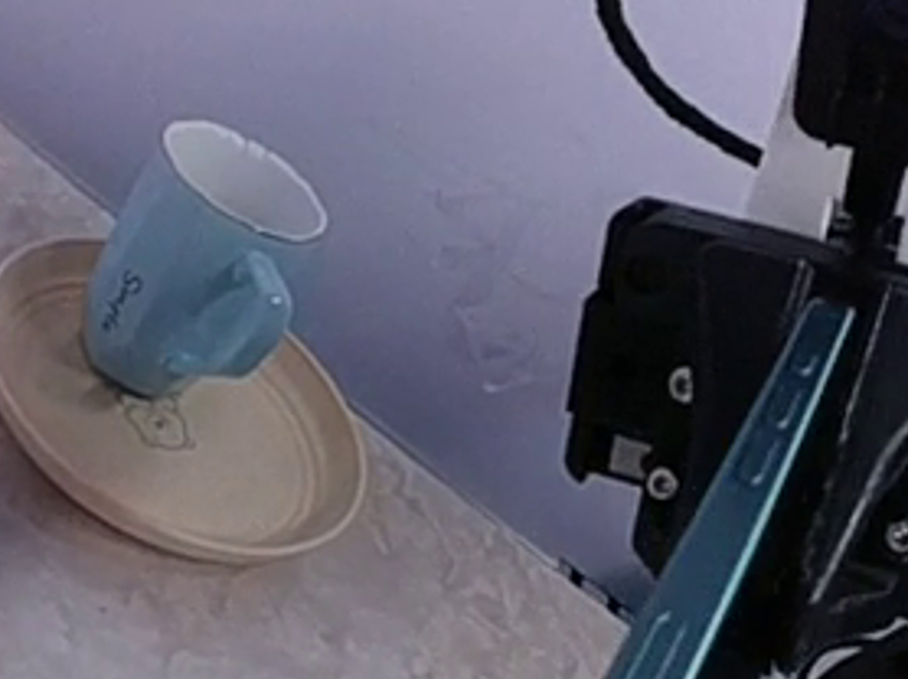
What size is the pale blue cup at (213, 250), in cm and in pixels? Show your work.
True span ≈ 12.5 cm
Edge pixels: (147, 397), (260, 148)
Span in pixels = √((260 - 147)² + (397 - 148)²) = 273 px
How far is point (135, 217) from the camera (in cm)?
46.4
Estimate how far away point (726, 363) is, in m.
0.192
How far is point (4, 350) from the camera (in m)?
0.454
